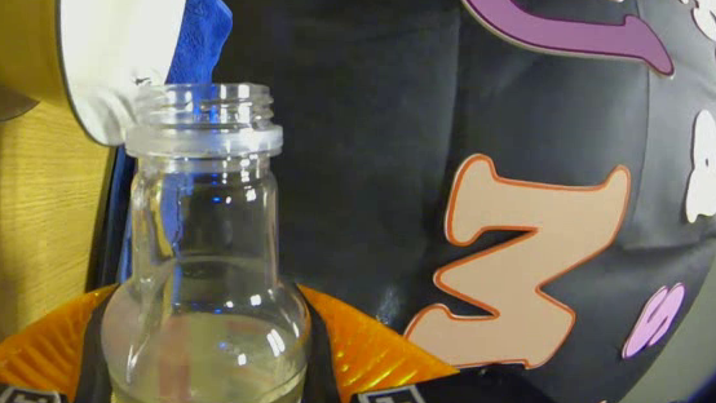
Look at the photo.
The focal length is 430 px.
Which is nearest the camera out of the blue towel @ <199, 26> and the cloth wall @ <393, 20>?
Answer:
the blue towel
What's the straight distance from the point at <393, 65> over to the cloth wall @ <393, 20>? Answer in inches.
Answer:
2.8 in
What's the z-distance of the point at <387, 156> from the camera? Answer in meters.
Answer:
0.544 m
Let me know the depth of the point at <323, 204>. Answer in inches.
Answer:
21.1 in
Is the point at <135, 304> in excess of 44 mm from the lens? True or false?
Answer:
true
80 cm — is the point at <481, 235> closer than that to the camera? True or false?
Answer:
true
